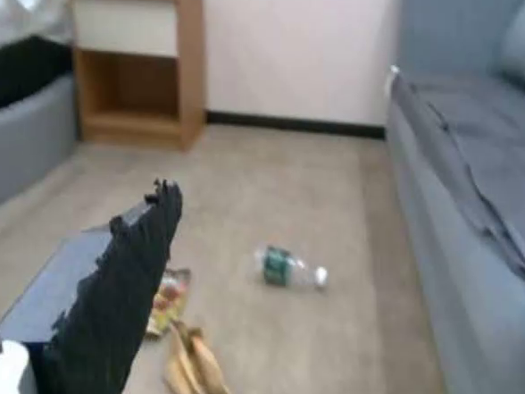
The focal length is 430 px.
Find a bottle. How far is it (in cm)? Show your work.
Position in the image: (279, 269)
Opposite edges: (256, 261), (327, 280)
Span in the image = √((327 − 256)² + (280 − 261)²) = 73 px
Actual span ≈ 17.1 cm
Distance = focal length × actual span ÷ span in the image = 430 × 17.1 ÷ 73 = 100.7 cm
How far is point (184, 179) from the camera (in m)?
1.476
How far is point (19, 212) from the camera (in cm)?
120.3
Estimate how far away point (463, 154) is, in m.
0.839
